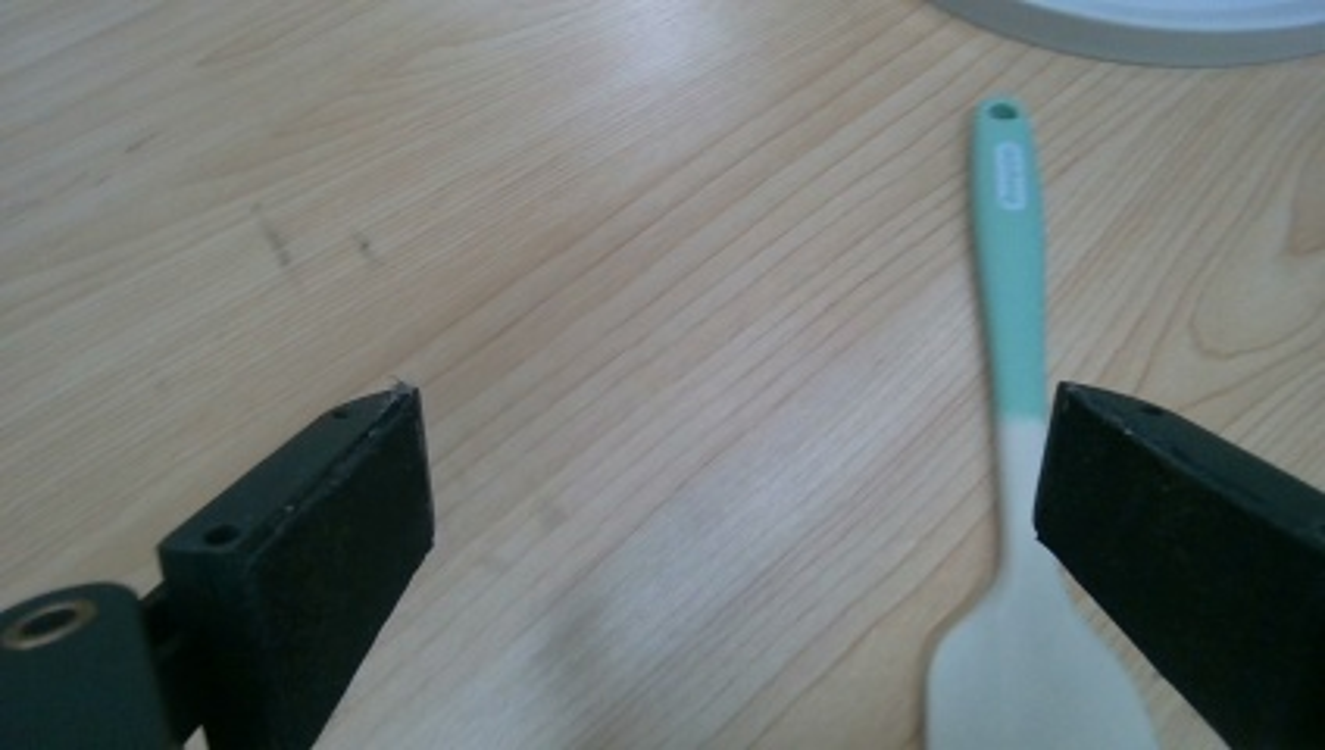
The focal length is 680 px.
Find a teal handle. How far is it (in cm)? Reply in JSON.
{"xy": [1004, 173], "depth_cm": 18.3}
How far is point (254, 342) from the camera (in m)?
0.183
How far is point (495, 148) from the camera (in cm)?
21.1
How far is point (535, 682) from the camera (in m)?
0.138
